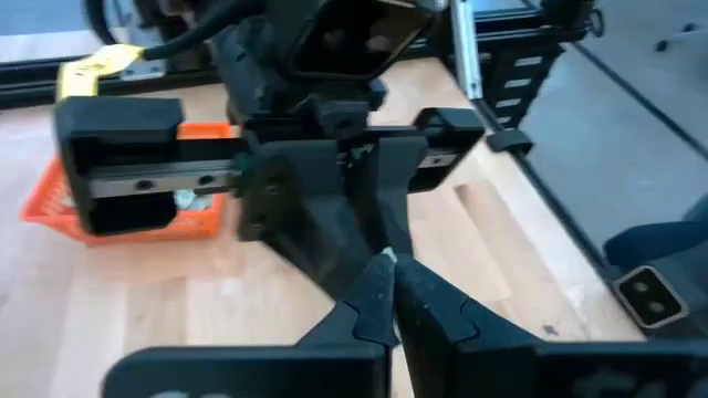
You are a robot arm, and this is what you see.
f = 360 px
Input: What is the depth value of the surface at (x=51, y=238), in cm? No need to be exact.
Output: 33 cm.
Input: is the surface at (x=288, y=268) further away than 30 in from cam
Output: No.
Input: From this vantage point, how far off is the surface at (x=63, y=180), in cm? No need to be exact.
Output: Its depth is about 32 cm.
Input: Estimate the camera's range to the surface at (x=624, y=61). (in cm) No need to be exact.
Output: 211 cm, roughly.
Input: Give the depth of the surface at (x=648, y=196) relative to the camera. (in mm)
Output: Roughly 1468 mm.
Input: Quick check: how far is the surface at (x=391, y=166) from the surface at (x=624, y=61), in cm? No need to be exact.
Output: ~265 cm
